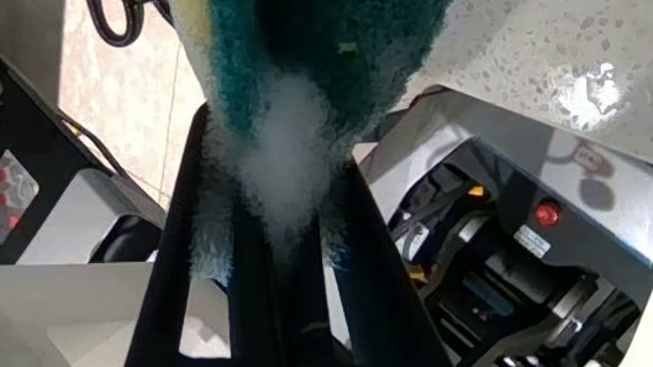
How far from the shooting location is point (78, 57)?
1.80m

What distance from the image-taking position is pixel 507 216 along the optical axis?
3.466 ft

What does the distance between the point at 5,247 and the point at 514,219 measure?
669 mm

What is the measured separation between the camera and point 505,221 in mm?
1057

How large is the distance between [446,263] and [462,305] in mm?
57

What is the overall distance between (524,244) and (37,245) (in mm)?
664

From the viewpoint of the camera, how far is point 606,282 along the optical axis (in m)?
1.04

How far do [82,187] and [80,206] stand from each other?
0.01 metres

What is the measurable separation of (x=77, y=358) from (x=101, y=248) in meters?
0.15

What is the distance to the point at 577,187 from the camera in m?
0.99

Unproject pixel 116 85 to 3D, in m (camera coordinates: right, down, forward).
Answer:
(-0.474, -0.221, 1.745)

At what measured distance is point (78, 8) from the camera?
1775mm

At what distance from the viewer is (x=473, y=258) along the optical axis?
1.09 metres

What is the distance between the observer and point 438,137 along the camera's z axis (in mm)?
1079

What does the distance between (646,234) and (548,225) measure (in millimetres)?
107

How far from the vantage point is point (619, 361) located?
1.03m

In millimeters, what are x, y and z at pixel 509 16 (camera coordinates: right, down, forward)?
(73, -69, 342)

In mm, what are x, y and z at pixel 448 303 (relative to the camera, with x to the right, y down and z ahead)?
(152, 153, 1076)
